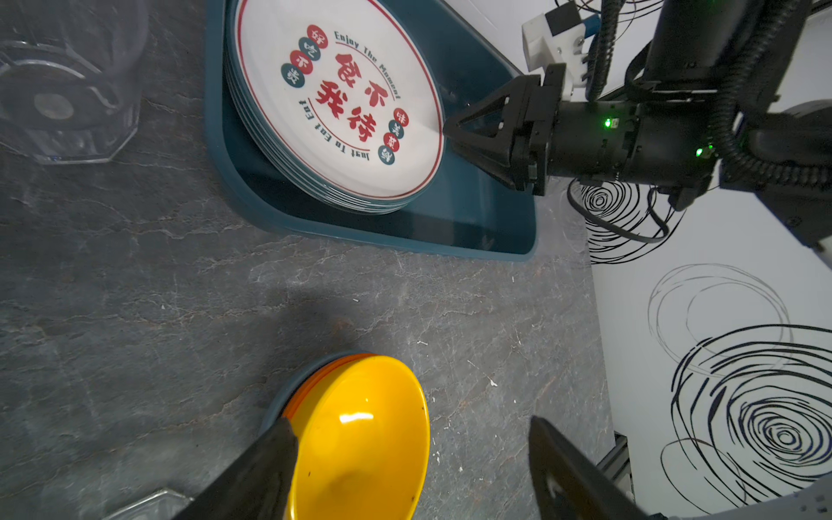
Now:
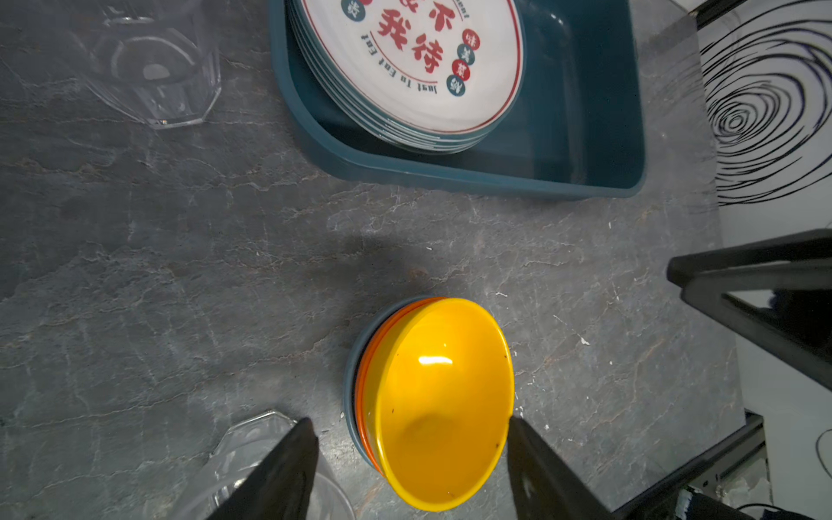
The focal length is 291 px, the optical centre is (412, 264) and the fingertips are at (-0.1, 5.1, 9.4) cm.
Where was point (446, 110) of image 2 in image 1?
[376, 177]
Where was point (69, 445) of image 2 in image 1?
out of view
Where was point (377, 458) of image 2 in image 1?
out of view
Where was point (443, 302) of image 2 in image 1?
[367, 360]
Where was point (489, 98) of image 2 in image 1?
[415, 169]
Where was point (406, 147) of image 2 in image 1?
[337, 206]
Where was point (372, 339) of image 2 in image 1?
[293, 398]
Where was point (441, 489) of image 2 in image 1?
out of view
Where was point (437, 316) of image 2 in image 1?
[361, 373]
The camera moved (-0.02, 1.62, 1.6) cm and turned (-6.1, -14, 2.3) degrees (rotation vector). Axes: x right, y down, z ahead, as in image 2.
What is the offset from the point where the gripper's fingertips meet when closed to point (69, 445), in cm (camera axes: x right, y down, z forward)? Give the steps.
Same point in image 1: out of view, so can't triangulate
Estimated depth ~ 15.7 cm
Right of the camera ~ -18.6 cm
Down from the camera ~ 9.2 cm
From the fingertips = (right, down, depth) - fingertips = (-18.6, 9.2, 15.7) - (-0.1, 5.1, 9.4) = (-18.5, 4.1, 6.3) cm
Would the fingertips close on that exact spot? no
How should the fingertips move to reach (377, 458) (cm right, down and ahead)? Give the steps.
Same point in image 1: out of view, so can't triangulate
Estimated depth ~ 14.6 cm
Right of the camera ~ -1.7 cm
Down from the camera ~ 9.1 cm
From the fingertips = (right, down, depth) - fingertips = (-1.7, 9.1, 14.6) - (-0.1, 5.1, 9.4) = (-1.6, 4.0, 5.2) cm
Would the fingertips close on that exact spot? no
